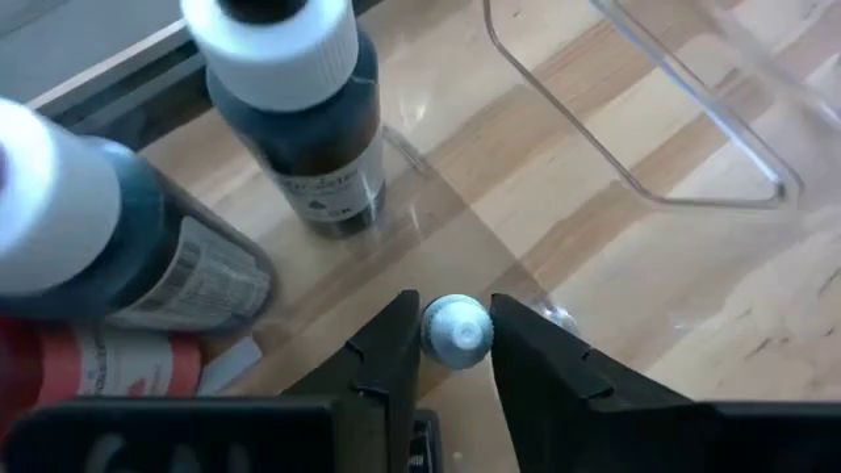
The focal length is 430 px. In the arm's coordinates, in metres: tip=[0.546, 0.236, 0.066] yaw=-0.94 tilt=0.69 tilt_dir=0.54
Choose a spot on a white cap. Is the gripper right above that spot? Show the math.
White cap: at (292, 63)
Spot straight below the gripper: (463, 314)
Gap right in the picture ≈ -0.037 m
Gap up in the picture ≈ 0.037 m
Picture right, in the arm's axes = (cos(yaw), sin(yaw)) = (cos(-0.94), sin(-0.94)) = (0.590, -0.808)
Picture up, in the arm's axes = (-sin(yaw), cos(yaw)) = (0.808, 0.590)
Move = gap right × picture right + gap up × picture up = -0.037 × (0.590, -0.808) + 0.037 × (0.808, 0.590) = (0.008, 0.052) m
Target = tip + move = (0.546, 0.236) + (0.008, 0.052) = (0.554, 0.288) m
Length of the move = √(0.008² + 0.052²) = 0.053 m
Lined up (within 0.02 m)? 0.053 ≥ 0.02, so no
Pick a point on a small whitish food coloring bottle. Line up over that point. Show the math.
Small whitish food coloring bottle: at (457, 327)
Spot straight below the gripper: (463, 314)
Gap right in the picture ≈ -0.003 m
Gap up in the picture ≈ -0.004 m
Picture right, in the arm's axes = (cos(yaw), sin(yaw)) = (cos(-0.94), sin(-0.94)) = (0.590, -0.808)
Picture up, in the arm's axes = (-sin(yaw), cos(yaw)) = (0.808, 0.590)
Move = gap right × picture right + gap up × picture up = -0.003 × (0.590, -0.808) + (-0.004) × (0.808, 0.590) = (-0.005, 0.000) m
Target = tip + move = (0.546, 0.236) + (-0.005, 0.000) = (0.541, 0.236) m
Length of the move = √((-0.005)² + 0.000²) = 0.005 m
Lined up before moving (within 0.02 m)? 0.005 < 0.02, so yes
